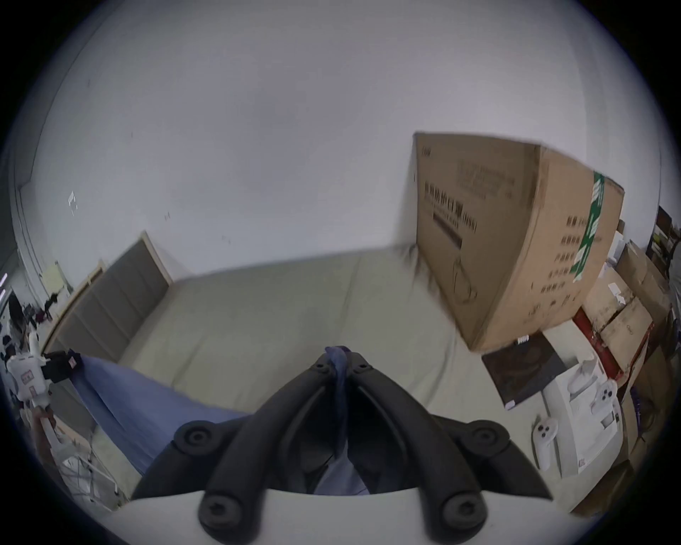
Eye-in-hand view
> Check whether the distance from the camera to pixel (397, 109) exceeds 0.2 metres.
Yes
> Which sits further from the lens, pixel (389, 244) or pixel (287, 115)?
Pixel (389, 244)
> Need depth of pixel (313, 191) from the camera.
0.788 metres
